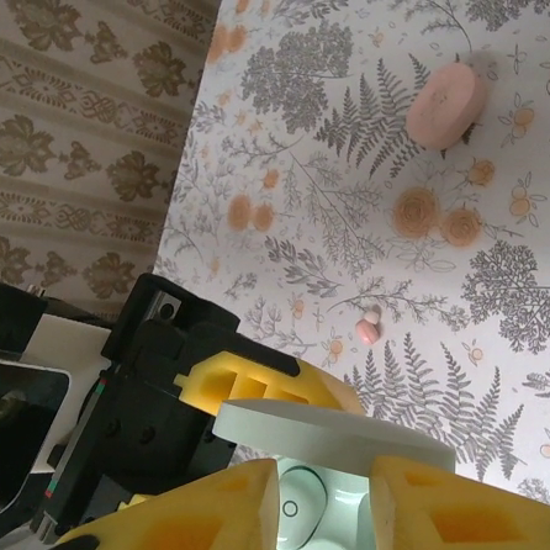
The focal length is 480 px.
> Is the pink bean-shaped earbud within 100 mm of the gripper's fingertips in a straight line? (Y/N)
N
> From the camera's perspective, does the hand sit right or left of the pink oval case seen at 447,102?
left
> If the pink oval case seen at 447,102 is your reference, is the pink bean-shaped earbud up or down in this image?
down
